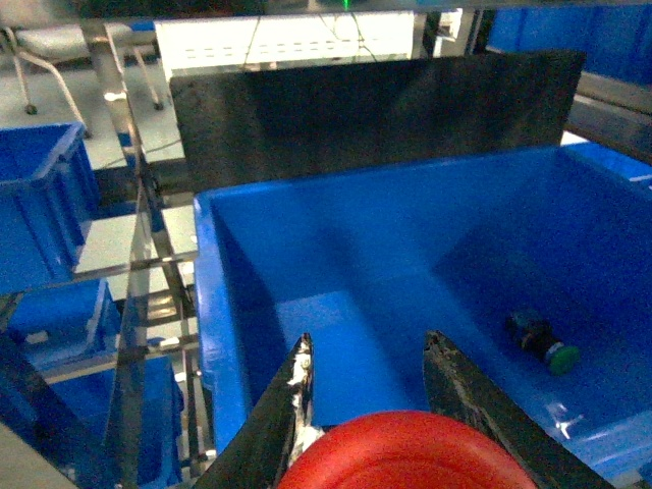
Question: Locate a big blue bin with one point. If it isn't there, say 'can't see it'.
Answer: 220,305

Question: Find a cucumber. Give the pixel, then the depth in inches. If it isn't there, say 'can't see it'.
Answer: can't see it

